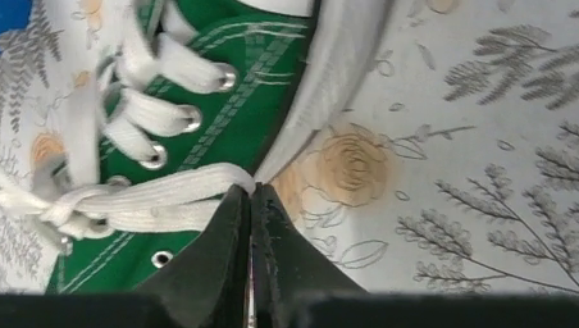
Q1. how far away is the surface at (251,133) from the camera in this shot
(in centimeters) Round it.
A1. ~18 cm

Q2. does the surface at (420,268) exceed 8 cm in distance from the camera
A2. Yes

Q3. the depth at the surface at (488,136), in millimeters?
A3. ~172 mm

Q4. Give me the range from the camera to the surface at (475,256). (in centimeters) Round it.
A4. ~18 cm

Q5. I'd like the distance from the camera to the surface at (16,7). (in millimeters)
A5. ~283 mm

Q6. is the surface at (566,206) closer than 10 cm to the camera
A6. No

